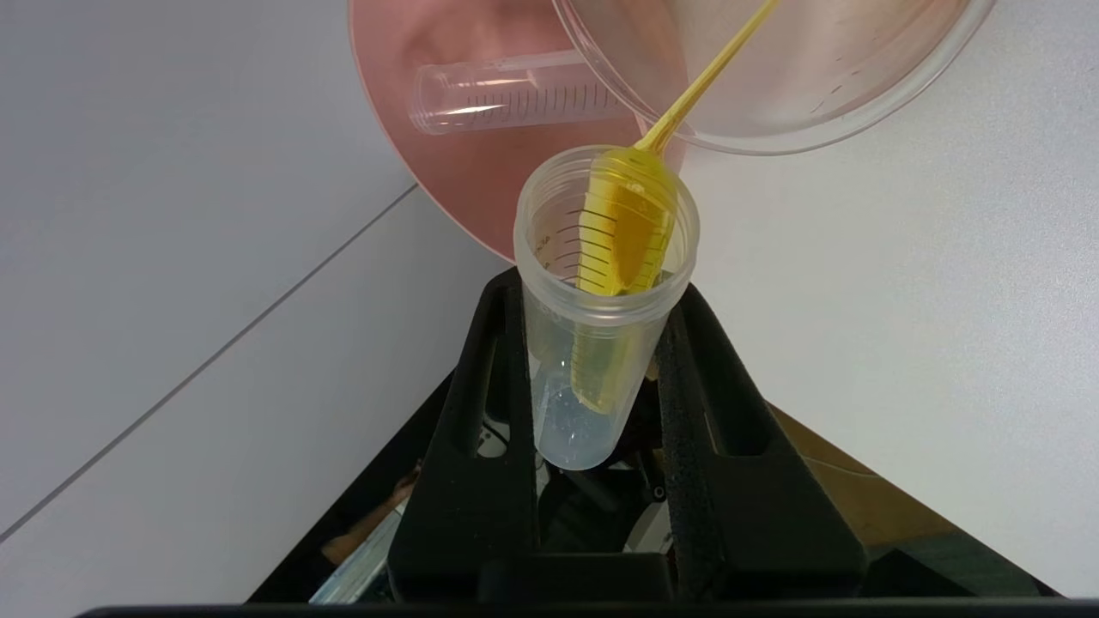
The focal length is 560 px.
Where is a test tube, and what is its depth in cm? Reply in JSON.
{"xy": [539, 88], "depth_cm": 24.1}
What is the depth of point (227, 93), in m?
0.266
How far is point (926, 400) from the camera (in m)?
0.281
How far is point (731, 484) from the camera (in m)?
0.074
